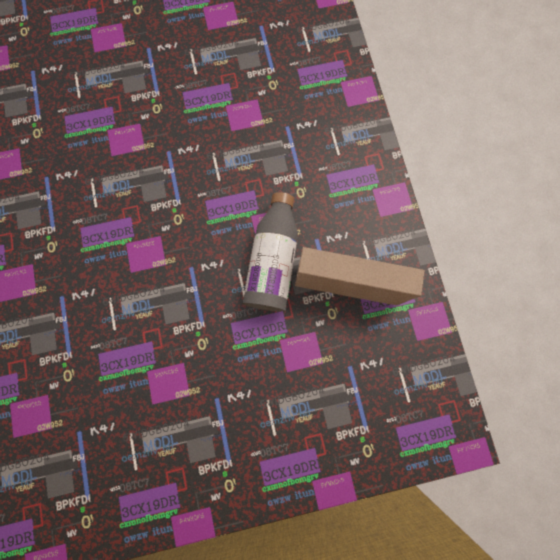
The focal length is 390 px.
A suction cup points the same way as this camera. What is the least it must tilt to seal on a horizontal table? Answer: 11°
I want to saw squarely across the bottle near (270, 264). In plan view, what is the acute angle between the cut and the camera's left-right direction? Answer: 8°
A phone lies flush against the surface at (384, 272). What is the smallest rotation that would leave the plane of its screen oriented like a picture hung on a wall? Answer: 90°
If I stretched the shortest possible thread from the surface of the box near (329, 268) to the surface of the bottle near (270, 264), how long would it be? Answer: 0.3 inches
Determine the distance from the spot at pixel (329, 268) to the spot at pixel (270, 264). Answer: 3.1 inches
